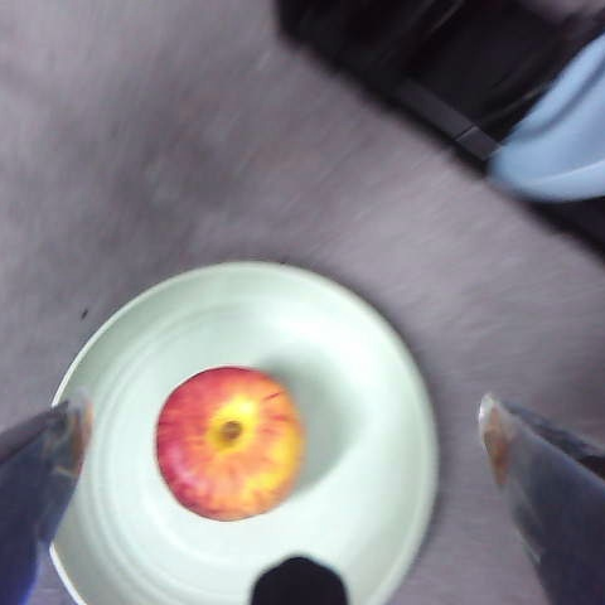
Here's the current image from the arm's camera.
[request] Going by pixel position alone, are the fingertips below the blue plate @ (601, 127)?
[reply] yes
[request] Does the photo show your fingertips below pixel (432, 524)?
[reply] no
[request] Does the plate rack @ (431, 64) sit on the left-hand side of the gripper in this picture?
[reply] no
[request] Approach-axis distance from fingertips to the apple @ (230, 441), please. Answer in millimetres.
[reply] 90 millimetres
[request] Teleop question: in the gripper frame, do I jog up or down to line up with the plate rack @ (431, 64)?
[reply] up
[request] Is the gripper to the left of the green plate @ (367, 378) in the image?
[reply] yes
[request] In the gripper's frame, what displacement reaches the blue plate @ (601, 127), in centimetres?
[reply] right by 12 centimetres, up by 6 centimetres and forward by 11 centimetres
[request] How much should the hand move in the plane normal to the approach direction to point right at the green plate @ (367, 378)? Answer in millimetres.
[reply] right by 43 millimetres and down by 79 millimetres
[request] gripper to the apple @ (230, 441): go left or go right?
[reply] left
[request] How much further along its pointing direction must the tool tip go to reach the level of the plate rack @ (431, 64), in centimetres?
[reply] 26 centimetres
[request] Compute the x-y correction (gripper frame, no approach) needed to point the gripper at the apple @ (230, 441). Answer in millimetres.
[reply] left by 25 millimetres and down by 72 millimetres
